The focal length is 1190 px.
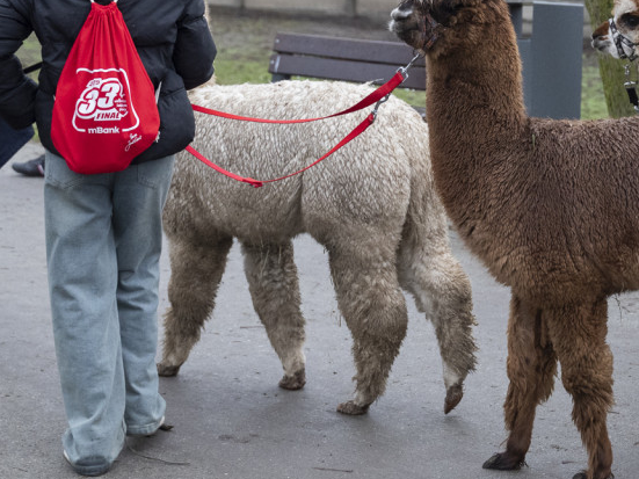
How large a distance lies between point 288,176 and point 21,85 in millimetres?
1038

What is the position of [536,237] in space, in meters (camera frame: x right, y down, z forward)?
(0.71, -0.01, 3.83)

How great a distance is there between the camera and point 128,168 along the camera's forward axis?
4158mm

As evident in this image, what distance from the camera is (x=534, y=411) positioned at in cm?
420

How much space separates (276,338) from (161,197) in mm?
1063

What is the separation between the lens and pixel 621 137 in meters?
3.88

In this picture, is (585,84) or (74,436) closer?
(74,436)

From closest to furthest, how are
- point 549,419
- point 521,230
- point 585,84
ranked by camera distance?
point 521,230 < point 549,419 < point 585,84

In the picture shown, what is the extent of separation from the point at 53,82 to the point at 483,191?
1.50 m

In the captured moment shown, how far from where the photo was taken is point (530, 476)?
4.20 m

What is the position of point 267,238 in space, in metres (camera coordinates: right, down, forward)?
(-0.21, -0.01, 4.75)

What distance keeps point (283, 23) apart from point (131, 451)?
15.8m

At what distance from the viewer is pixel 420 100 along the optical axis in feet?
34.4

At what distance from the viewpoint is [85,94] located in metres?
3.93

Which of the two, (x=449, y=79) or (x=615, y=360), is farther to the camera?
(x=615, y=360)

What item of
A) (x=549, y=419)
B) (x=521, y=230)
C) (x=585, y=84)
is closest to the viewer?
(x=521, y=230)

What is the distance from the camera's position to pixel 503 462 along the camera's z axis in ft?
13.9

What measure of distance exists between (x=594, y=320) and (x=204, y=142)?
1761 mm

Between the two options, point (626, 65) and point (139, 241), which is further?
point (626, 65)

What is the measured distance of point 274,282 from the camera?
5.03 meters

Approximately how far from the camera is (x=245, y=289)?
6622 millimetres

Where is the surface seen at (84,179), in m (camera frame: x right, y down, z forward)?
(-0.80, -0.21, 4.10)

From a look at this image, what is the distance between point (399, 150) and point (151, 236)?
39.3 inches
